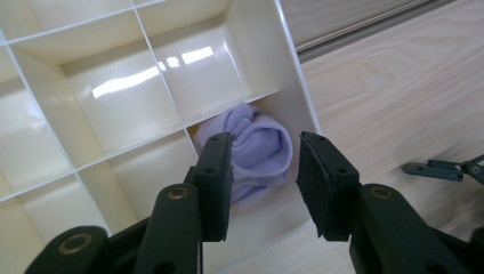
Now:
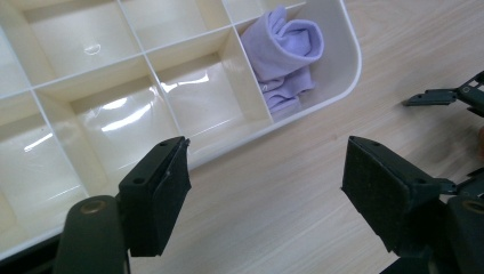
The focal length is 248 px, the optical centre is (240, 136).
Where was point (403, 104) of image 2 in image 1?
[403, 169]
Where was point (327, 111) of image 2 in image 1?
hidden
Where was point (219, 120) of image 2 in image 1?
hidden
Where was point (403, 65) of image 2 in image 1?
[407, 123]
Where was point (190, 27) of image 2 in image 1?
[151, 99]
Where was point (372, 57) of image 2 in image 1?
[370, 117]
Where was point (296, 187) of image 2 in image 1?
[268, 264]
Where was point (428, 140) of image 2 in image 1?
[428, 206]
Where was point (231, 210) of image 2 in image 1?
out of view
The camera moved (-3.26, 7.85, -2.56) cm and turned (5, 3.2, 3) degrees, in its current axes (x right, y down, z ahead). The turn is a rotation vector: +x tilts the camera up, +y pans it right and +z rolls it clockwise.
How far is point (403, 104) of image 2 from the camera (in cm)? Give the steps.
Match in image 1: (403, 169)
Lens distortion: small
Corrected for the turn = (403, 169) rotated by (-5, -3.2, -3) degrees = (388, 182)
Disparity in y = 182 − 104 = 78 px
Pixels from centre = 182 − 136 = 46 px
Depth = (focal length × move down − pixels from centre × move ahead) / disparity = (248 × 7.85 − 46 × (-2.56)) / 78 = (1946.8 − (-117.76)) / 78 = 2064.56 / 78 = 26.5 cm
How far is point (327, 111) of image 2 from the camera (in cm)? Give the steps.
Match in image 1: hidden, so can't triangulate
Depth by eye ≈ 23.6 cm
